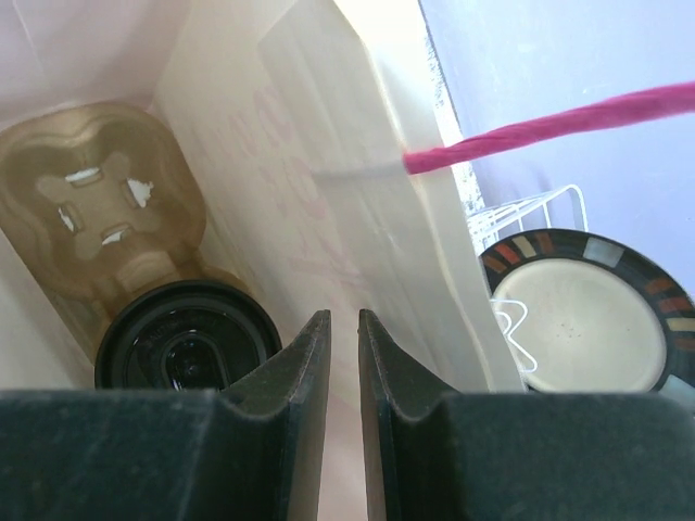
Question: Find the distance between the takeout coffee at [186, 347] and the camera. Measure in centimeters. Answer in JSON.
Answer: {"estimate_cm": 20.2}

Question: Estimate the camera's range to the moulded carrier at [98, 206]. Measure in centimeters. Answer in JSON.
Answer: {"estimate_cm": 27.9}

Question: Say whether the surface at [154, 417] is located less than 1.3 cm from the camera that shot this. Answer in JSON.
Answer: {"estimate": false}

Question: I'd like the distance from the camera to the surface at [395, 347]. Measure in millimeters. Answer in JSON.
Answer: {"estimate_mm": 107}

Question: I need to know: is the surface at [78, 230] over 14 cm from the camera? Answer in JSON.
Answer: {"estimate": true}

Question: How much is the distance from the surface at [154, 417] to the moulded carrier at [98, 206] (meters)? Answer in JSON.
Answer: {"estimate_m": 0.294}

